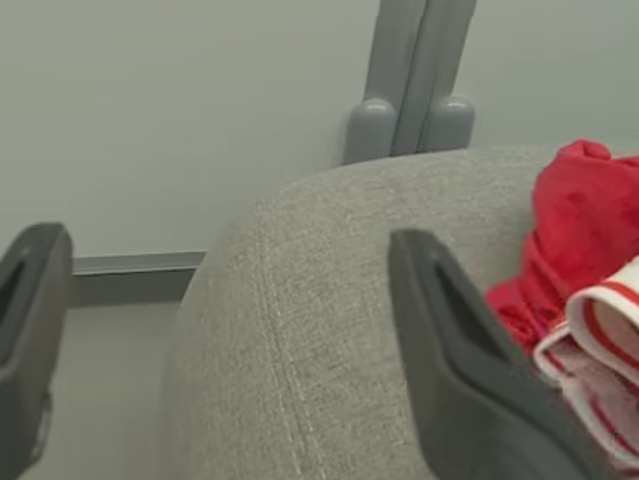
Depth check: is the surface at (x=410, y=74) in front of the surface at (x=465, y=384) from the camera's point of view?
Answer:
nope
How far away does the surface at (x=272, y=344) sit from the point where this was shot?
Answer:
31.9 cm
How far into the scene is the surface at (x=91, y=122), counting from the camera?
Answer:
62.2 cm
What's the depth to the surface at (x=93, y=111)?
Answer:
61.7 cm
Would the surface at (x=347, y=381) be more than 50 cm from the camera in this shot?
Answer:
nope
Estimate how far from the lens the surface at (x=299, y=83) is.
Answer:
64.9 cm
